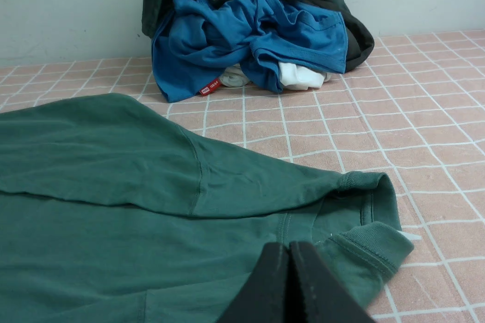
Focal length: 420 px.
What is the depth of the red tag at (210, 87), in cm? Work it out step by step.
Physical size ≈ 3.1 cm
Edge pixels: (201, 94), (220, 81)
Size in the image = √((220 - 201)² + (94 - 81)²) = 23 px
Depth = focal length × physical size / size in the image = 420 × 3.1 / 23 = 56.6 cm
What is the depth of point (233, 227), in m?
0.357
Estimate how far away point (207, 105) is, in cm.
55.0
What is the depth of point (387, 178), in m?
0.356
